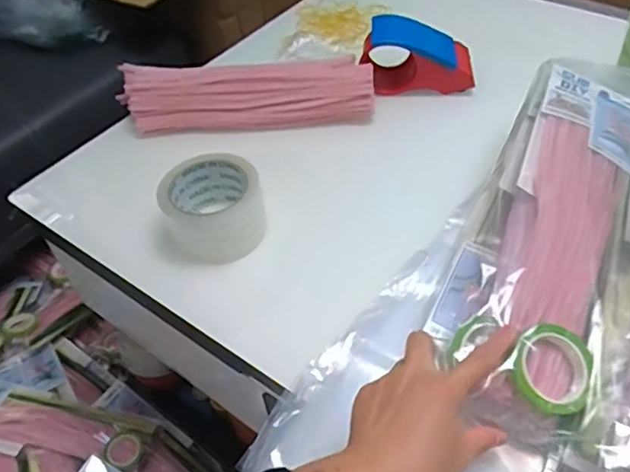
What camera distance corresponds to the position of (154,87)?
77.1 cm

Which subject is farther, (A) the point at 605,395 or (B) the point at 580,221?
(B) the point at 580,221

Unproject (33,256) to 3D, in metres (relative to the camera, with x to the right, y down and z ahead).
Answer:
(-0.587, 0.044, 1.247)

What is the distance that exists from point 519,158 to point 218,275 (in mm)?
489

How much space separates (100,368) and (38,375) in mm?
102

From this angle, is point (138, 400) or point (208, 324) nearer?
point (208, 324)

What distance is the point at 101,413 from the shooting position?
98.3 centimetres

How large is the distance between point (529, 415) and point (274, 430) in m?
0.196

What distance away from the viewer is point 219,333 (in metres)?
0.919

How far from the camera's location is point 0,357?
105.9 centimetres

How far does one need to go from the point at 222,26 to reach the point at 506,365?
1154 mm

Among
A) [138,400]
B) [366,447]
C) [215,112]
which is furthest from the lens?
[138,400]

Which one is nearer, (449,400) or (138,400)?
(449,400)

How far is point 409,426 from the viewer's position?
0.363 meters

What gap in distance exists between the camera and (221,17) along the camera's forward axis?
1338mm

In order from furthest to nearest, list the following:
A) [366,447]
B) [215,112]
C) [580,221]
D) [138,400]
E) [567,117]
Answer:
[138,400]
[215,112]
[567,117]
[580,221]
[366,447]

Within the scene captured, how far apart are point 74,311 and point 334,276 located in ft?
1.742

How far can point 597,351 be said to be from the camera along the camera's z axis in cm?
42.5

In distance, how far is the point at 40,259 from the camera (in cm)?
126.3

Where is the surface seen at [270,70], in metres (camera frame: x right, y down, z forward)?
(-0.058, -0.214, 0.775)

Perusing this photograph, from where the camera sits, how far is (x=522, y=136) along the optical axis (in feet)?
1.842

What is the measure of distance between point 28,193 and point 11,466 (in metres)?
0.478

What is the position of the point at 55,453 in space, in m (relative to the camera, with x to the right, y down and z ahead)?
(-0.413, 0.346, 0.953)
